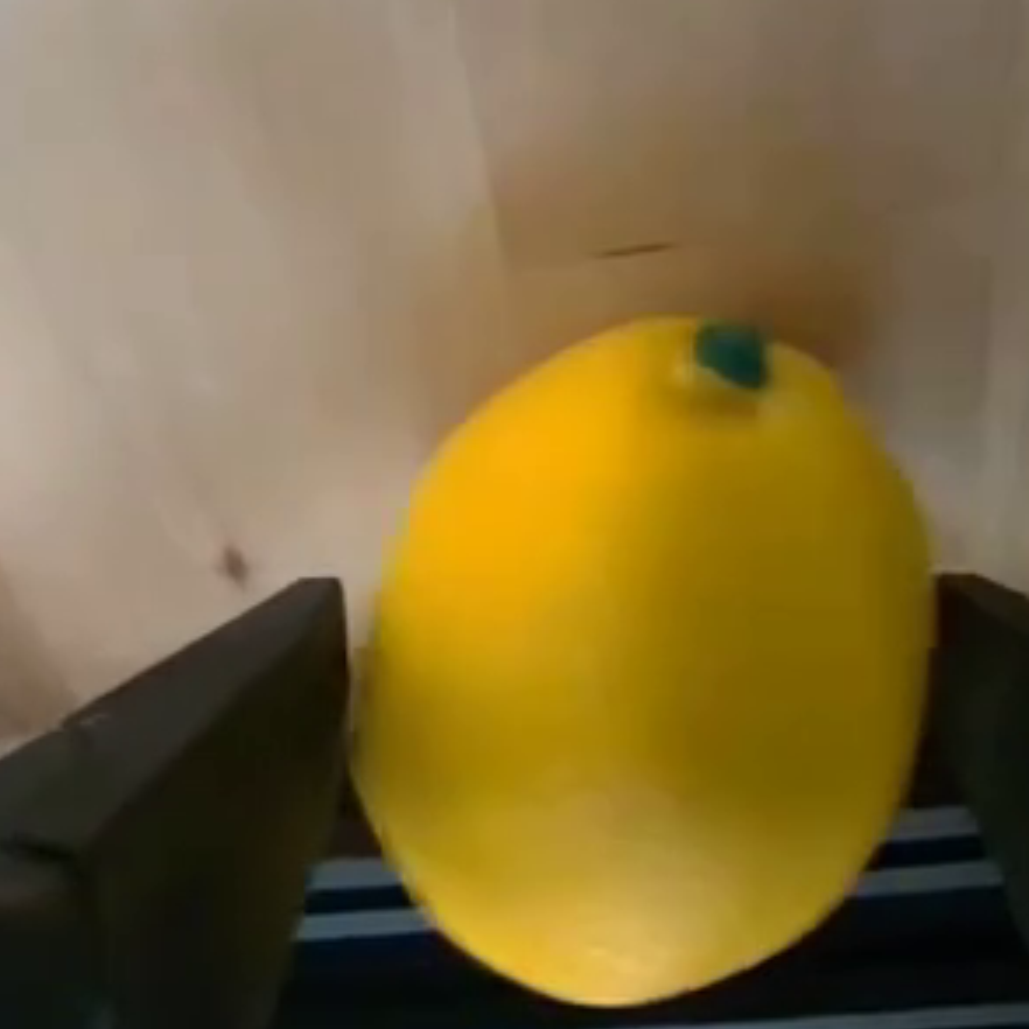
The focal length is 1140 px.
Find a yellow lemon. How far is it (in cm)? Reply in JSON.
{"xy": [642, 687], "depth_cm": 8.7}
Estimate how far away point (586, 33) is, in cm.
9.7
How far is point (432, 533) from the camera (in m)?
0.098
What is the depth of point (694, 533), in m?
0.087
